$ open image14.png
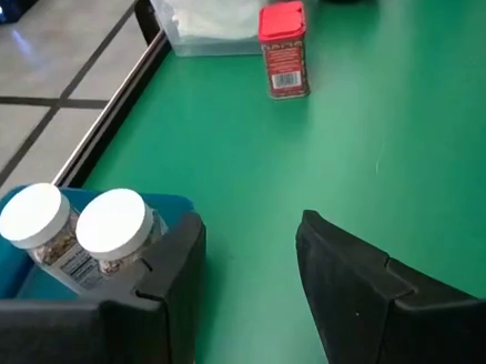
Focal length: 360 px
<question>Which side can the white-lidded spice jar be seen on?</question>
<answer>left</answer>
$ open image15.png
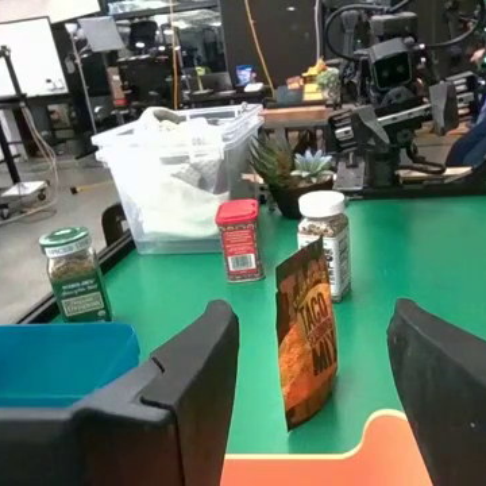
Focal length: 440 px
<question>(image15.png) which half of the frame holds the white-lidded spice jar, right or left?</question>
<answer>right</answer>
